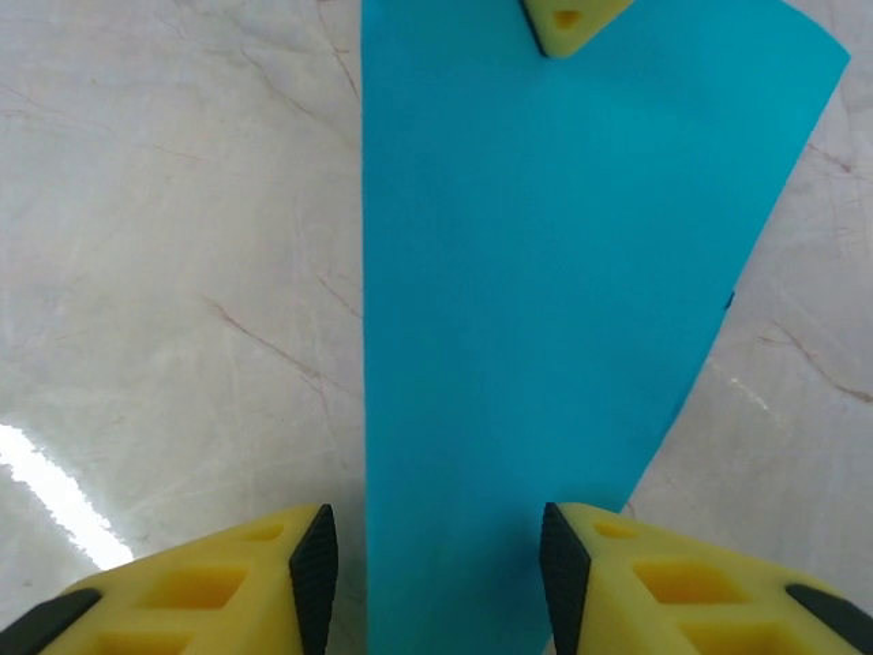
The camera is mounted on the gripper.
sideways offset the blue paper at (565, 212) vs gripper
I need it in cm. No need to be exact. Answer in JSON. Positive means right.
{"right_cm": 3}
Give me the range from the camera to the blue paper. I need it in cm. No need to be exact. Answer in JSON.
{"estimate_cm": 11}
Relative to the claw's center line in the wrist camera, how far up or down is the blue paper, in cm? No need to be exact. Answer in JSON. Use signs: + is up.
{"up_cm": 4}
